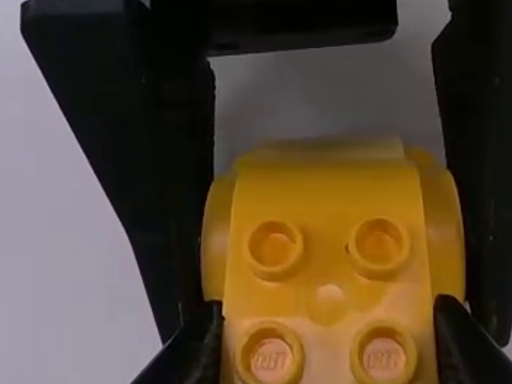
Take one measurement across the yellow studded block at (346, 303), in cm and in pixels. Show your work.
Physical span ≈ 3.2 cm
Edges: (222, 303), (432, 303)
Span in pixels = 432 − 222 = 210 px
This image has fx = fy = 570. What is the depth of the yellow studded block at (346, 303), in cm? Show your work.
Distance = focal length × physical span / span in pixels = 570 × 3.2 / 210 = 8.7 cm
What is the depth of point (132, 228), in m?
0.107
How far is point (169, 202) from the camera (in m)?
0.105
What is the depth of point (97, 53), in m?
0.091
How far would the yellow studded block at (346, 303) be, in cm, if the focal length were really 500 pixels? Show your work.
Distance = focal length × physical span / span in pixels = 500 × 3.2 / 210 = 7.6 cm
